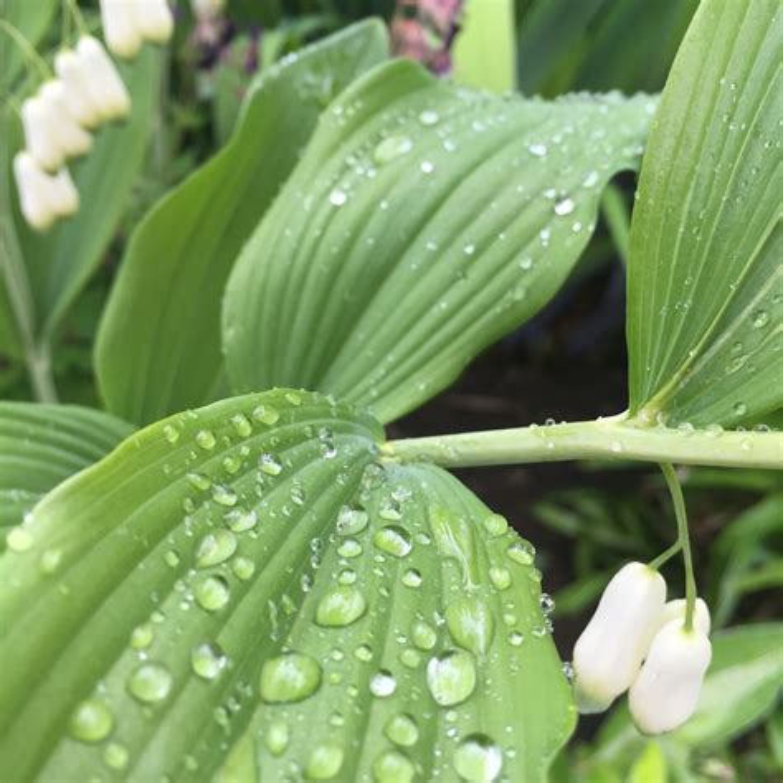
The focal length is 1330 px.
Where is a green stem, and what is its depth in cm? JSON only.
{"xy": [683, 540], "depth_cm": 15.9}
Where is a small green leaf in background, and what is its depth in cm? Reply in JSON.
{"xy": [418, 233], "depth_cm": 22.3}
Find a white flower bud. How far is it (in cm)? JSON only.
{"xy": [618, 636], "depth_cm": 16.2}
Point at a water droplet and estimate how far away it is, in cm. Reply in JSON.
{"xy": [451, 678], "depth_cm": 14.3}
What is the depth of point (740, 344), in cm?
17.5
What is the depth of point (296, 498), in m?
0.16
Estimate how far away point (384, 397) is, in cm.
21.8
